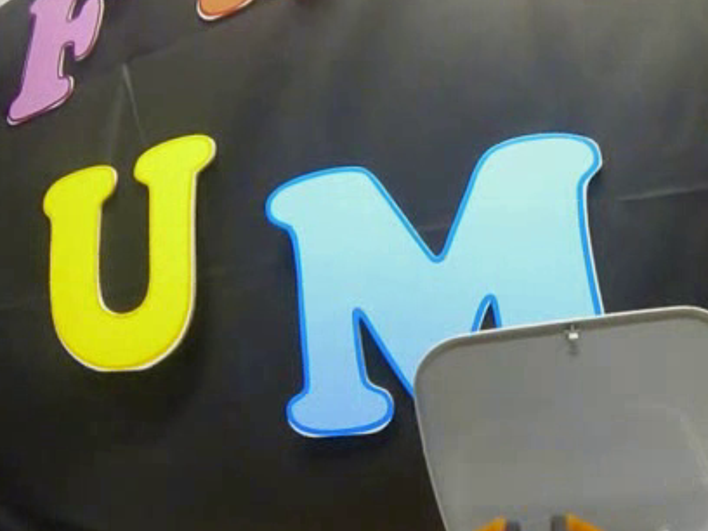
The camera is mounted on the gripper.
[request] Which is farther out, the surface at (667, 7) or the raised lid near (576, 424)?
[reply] the surface at (667, 7)
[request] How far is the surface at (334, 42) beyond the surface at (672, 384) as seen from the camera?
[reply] approx. 35.5 centimeters
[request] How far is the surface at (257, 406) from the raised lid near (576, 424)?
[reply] approx. 39.2 centimeters
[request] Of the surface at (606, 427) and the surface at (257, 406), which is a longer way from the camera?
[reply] the surface at (257, 406)
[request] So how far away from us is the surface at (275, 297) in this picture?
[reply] approx. 58.7 centimeters
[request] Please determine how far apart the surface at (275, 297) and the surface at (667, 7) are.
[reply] approx. 56.7 centimeters
